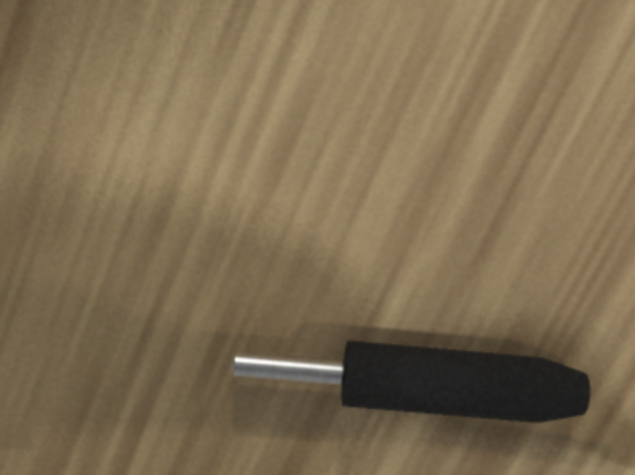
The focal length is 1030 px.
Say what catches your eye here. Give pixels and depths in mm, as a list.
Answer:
- plug (434,380): 158 mm

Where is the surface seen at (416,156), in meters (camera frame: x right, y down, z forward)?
(0.015, -0.012, 0.156)

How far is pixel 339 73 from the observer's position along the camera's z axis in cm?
15.1

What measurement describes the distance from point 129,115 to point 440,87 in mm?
46

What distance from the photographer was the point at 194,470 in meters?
0.175

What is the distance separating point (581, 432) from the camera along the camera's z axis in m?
0.173

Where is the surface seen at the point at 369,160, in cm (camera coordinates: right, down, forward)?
(0.8, -1.2, 15.6)

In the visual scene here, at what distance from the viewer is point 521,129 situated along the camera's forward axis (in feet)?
0.507

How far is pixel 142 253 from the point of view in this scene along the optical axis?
0.527 ft

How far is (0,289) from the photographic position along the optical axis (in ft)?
0.533

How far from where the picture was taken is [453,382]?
15.8cm

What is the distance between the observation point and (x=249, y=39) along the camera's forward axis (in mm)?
149
